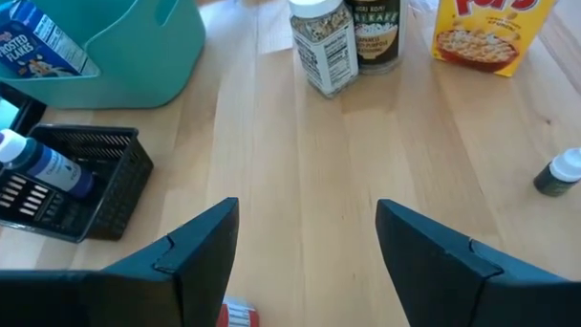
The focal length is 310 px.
Q: Which is in closer range of the fingertips, the blue cereal box at pixel (x=35, y=45) or the bottle at pixel (x=35, y=160)?
A: bottle
